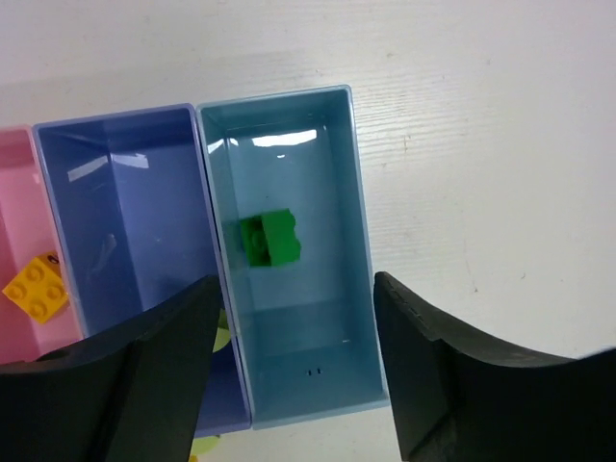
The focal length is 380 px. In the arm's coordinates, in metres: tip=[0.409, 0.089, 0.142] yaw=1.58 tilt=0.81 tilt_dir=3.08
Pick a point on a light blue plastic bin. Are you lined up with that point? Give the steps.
Light blue plastic bin: at (281, 151)
Spot straight below the gripper: (292, 257)
Gap right in the picture ≈ -0.005 m
Gap up in the picture ≈ 0.066 m
Picture right, in the arm's axes = (cos(yaw), sin(yaw)) = (cos(1.58), sin(1.58)) = (-0.009, 1.000)
Picture up, in the arm's axes = (-sin(yaw), cos(yaw)) = (-1.000, -0.009)
Move = gap right × picture right + gap up × picture up = -0.005 × (-0.009, 1.000) + 0.066 × (-1.000, -0.009) = (-0.066, -0.006) m
Target = tip + move = (0.409, 0.089) + (-0.066, -0.006) = (0.343, 0.083) m
Length of the move = √((-0.066)² + (-0.006)²) = 0.066 m
Lined up (within 0.02 m)? 0.066 ≥ 0.02, so no
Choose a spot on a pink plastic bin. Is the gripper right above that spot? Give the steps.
Pink plastic bin: at (26, 231)
Spot straight below the gripper: (292, 257)
Gap right in the picture ≈ -0.171 m
Gap up in the picture ≈ 0.016 m
Picture right, in the arm's axes = (cos(yaw), sin(yaw)) = (cos(1.58), sin(1.58)) = (-0.009, 1.000)
Picture up, in the arm's axes = (-sin(yaw), cos(yaw)) = (-1.000, -0.009)
Move = gap right × picture right + gap up × picture up = -0.171 × (-0.009, 1.000) + 0.016 × (-1.000, -0.009) = (-0.014, -0.171) m
Target = tip + move = (0.409, 0.089) + (-0.014, -0.171) = (0.395, -0.082) m
Length of the move = √((-0.014)² + (-0.171)²) = 0.172 m
Lined up (within 0.02 m)? 0.172 ≥ 0.02, so no
